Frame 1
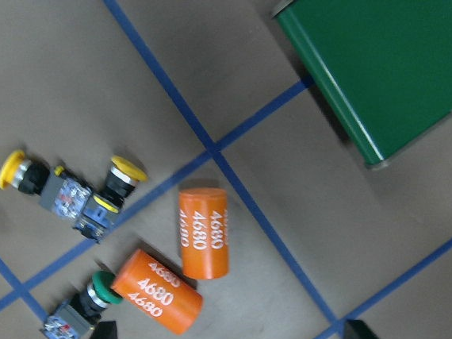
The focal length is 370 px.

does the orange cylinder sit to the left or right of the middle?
Left.
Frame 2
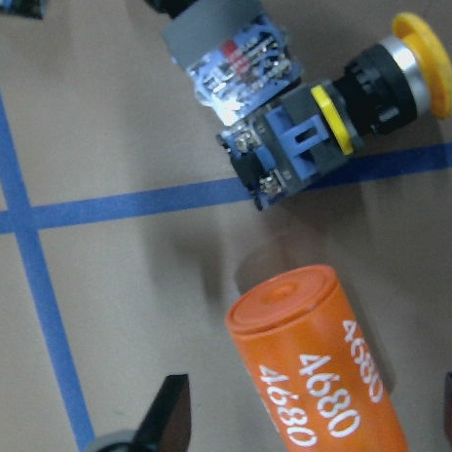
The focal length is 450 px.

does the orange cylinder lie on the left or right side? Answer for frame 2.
Right.
